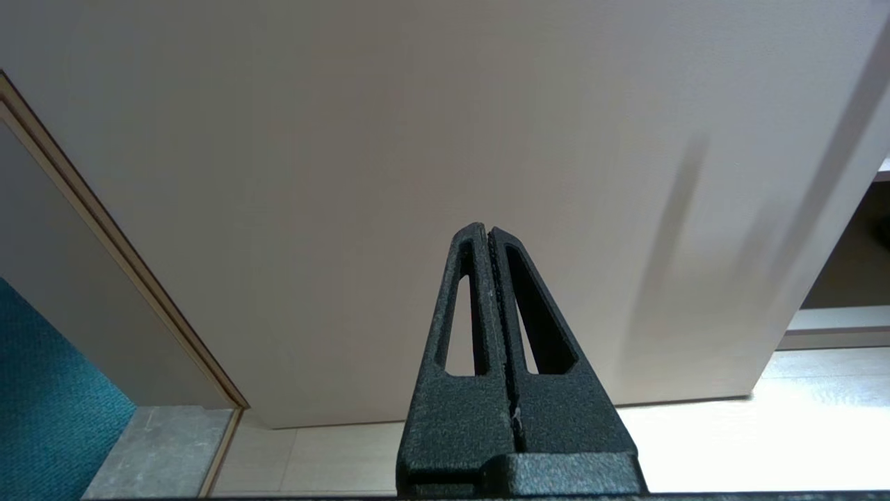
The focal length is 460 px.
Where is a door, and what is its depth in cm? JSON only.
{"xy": [417, 175], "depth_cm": 53.6}
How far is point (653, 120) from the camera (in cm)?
49.3
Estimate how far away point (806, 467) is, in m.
0.746
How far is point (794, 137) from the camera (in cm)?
50.7
